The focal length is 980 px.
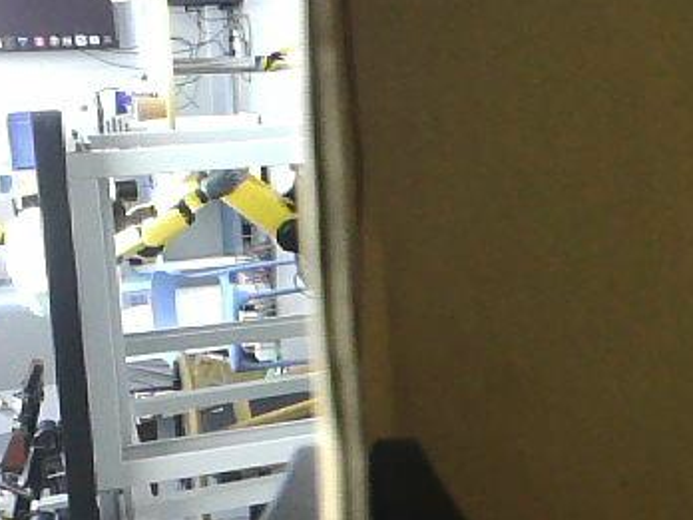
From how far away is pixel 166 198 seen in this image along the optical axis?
338.5 cm

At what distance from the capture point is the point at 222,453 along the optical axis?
1800mm

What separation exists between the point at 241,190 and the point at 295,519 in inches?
133.86

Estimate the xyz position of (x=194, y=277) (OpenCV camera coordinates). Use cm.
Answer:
(-75.8, 8.9, 490.1)

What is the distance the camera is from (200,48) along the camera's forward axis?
5.554 m

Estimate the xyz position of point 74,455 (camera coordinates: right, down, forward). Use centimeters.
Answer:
(-46.8, 33.6, 170.5)

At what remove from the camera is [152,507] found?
1.860 meters

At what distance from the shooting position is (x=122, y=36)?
542.7 cm

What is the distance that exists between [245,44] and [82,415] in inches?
163.02

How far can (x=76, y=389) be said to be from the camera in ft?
5.531

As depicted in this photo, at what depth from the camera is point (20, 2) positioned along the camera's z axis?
17.265ft

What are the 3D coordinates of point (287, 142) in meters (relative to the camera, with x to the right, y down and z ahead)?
(-0.116, -0.233, 1.947)

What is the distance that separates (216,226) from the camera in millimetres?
5184

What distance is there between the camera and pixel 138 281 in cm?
484.1
